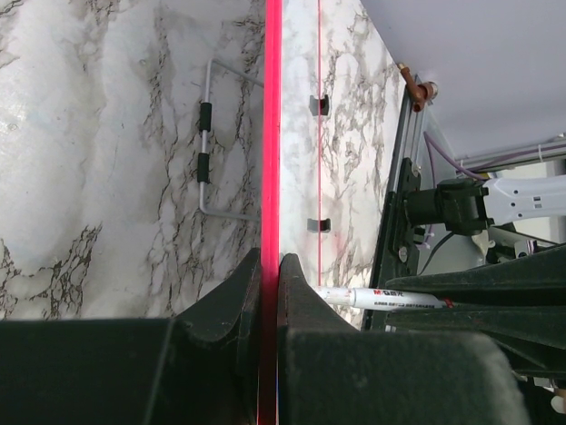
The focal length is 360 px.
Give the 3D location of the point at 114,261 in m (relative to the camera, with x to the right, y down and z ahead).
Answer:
(-0.125, 0.037, 0.262)

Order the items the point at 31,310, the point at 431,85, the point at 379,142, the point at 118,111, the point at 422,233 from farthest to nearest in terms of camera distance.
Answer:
1. the point at 431,85
2. the point at 422,233
3. the point at 379,142
4. the point at 118,111
5. the point at 31,310

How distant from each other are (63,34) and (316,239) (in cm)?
32.1

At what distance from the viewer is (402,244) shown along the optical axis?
0.61 m

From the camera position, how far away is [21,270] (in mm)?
219

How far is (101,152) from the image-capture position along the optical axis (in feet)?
0.87

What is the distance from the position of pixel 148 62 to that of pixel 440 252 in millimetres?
682

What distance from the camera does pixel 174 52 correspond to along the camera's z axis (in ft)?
1.05

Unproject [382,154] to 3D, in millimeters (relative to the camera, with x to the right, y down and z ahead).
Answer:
(172, -99, 614)

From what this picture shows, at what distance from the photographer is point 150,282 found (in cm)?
28.1

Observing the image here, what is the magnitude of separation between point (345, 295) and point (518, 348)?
3.53 inches

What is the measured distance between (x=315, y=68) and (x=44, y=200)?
376 millimetres

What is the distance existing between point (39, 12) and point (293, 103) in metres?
0.27

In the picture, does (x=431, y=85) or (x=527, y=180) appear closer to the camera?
(x=527, y=180)

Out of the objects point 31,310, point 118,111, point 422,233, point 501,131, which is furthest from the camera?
point 501,131

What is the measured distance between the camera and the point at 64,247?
0.783 ft

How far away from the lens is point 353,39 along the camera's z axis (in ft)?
1.90

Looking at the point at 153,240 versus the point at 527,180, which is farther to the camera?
the point at 527,180

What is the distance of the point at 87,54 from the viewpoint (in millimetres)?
264

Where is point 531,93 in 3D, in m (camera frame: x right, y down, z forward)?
(0.510, -0.245, 0.722)

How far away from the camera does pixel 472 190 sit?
531 mm

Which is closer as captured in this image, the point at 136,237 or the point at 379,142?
the point at 136,237

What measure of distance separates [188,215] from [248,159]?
3.82 inches
